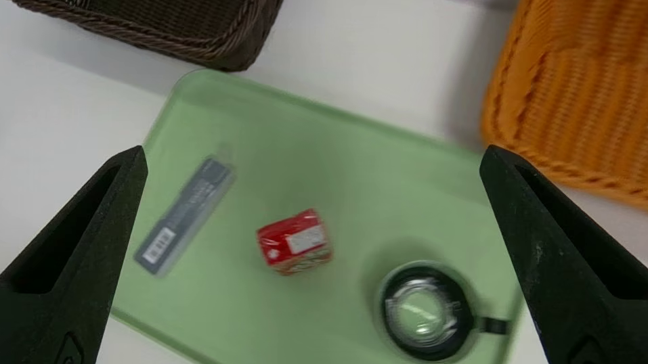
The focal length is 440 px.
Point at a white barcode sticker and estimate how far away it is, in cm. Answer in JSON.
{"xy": [308, 239], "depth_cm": 31.4}
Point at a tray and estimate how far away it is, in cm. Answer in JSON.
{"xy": [281, 332], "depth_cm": 38.3}
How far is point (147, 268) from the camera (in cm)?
41.1
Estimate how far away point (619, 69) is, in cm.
39.8
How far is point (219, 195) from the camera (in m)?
0.43
